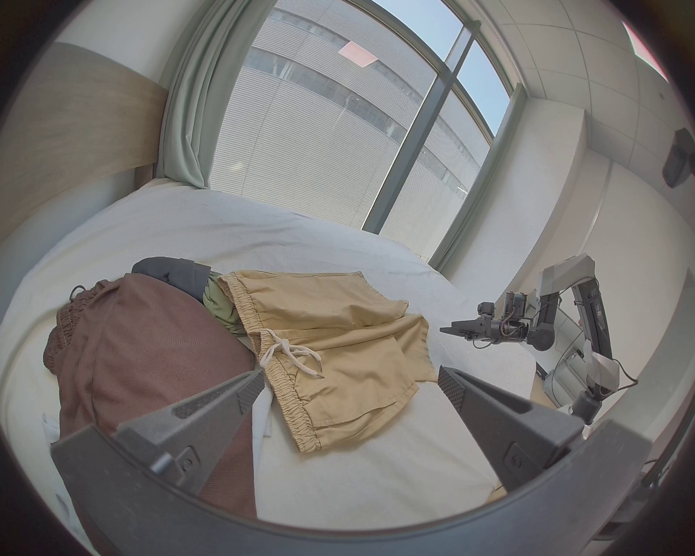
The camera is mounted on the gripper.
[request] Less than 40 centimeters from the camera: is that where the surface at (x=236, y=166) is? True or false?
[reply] false
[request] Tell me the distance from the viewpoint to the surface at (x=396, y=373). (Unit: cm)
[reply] approximately 34 centimeters
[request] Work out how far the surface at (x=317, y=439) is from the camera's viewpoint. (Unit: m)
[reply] approximately 0.19 meters
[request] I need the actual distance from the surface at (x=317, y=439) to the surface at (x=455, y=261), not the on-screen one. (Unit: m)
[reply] approximately 2.29 meters
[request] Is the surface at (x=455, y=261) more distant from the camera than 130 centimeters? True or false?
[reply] true
